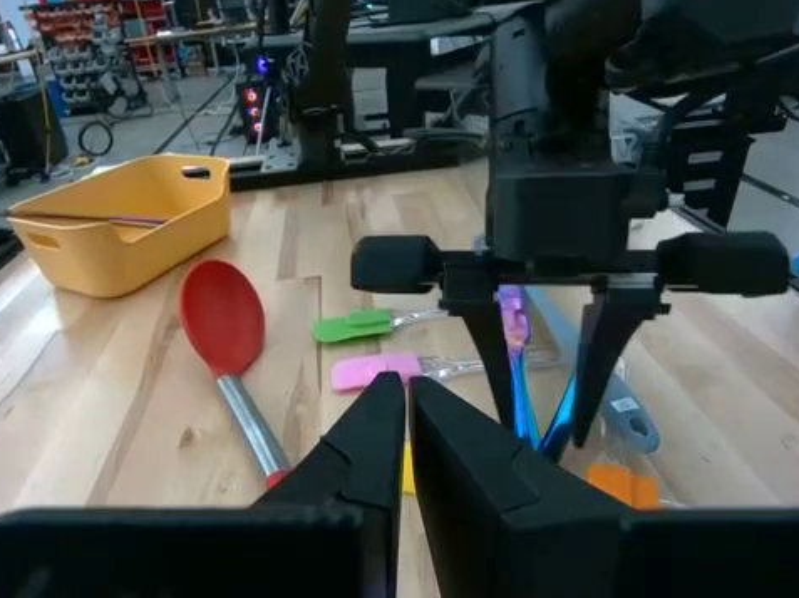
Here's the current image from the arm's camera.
How far apart are the jaw tips and the red spatula at pixel (221, 314)? In mm, please. Just the number.
286
What's the straight-line gap from fingertip to the small green spatula at pixel (374, 322)? In mm, please. Just the number.
273
